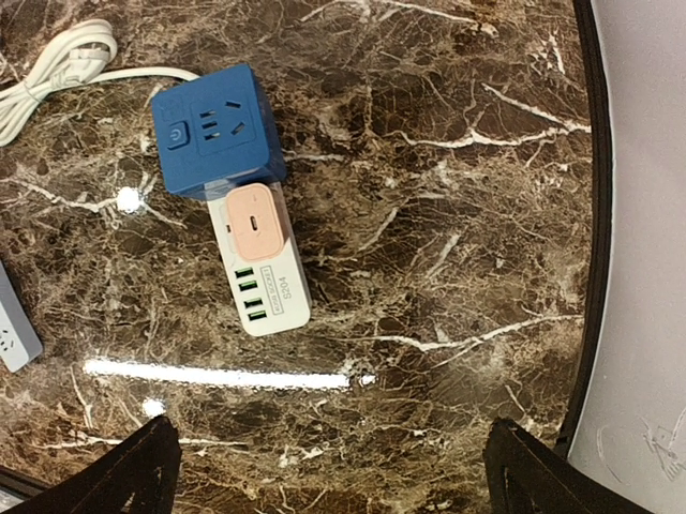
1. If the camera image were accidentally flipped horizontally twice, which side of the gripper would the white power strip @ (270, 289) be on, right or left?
Left.
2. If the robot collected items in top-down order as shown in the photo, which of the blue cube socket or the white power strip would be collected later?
The white power strip.
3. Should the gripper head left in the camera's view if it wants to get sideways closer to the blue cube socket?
Yes.
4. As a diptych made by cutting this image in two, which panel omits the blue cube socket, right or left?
Right.
